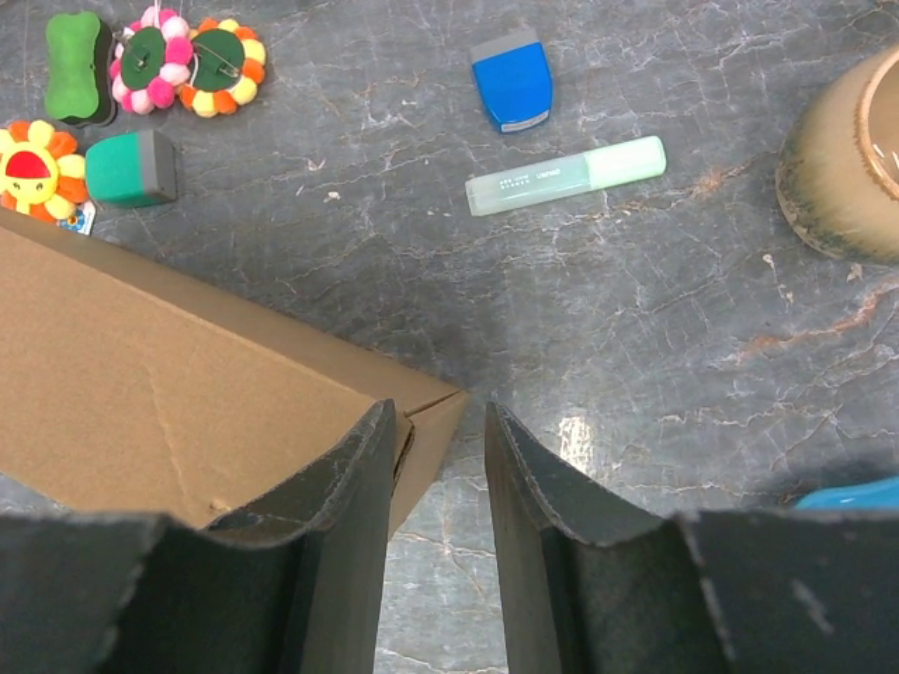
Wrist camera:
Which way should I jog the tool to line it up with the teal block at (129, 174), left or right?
left

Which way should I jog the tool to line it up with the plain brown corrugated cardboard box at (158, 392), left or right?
left

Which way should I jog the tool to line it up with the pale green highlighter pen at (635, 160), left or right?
right

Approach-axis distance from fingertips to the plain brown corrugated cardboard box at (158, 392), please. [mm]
12

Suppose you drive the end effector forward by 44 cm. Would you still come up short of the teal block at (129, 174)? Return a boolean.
false

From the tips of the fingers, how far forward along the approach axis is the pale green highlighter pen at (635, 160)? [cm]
20

